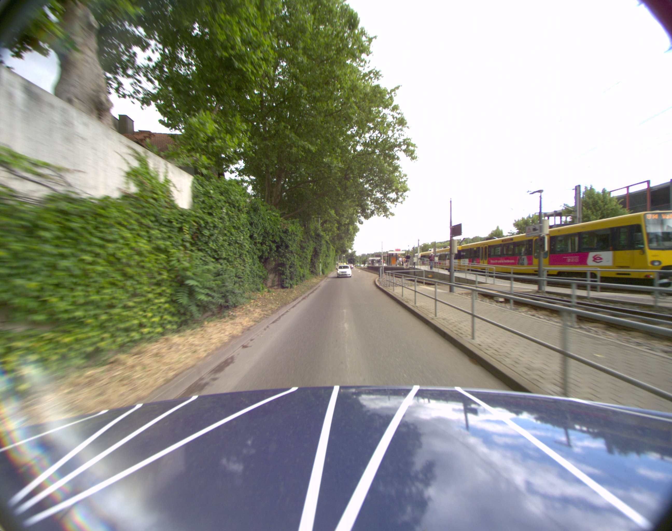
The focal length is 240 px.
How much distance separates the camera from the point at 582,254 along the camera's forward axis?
1336 cm

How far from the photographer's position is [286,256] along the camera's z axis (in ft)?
41.0

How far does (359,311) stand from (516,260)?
17235 millimetres

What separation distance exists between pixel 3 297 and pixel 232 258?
4269 millimetres

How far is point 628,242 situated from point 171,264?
18.1 metres

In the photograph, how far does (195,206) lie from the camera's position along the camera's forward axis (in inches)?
217

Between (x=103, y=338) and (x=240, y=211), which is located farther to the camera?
(x=240, y=211)

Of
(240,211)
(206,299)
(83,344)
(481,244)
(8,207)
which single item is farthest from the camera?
(481,244)

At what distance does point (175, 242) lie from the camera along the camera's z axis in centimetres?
475

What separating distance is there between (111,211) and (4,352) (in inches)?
82.5

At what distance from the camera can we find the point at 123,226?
3.69m

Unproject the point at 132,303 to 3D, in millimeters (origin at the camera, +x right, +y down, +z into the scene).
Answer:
(-3417, 584, 3933)

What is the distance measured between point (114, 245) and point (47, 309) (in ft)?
3.61

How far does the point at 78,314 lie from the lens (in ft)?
9.91

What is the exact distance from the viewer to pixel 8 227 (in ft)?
7.94

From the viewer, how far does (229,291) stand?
678cm

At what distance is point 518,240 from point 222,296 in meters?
21.5

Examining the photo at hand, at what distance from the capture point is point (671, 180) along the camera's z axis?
29044 mm

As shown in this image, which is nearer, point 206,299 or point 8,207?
point 8,207

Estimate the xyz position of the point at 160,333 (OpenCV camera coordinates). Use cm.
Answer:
(-319, 117, 425)

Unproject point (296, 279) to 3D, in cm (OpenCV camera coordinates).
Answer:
(-236, 63, 1382)

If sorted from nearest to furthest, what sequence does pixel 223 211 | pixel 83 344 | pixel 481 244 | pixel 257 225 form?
1. pixel 83 344
2. pixel 223 211
3. pixel 257 225
4. pixel 481 244

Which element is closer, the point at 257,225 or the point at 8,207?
the point at 8,207
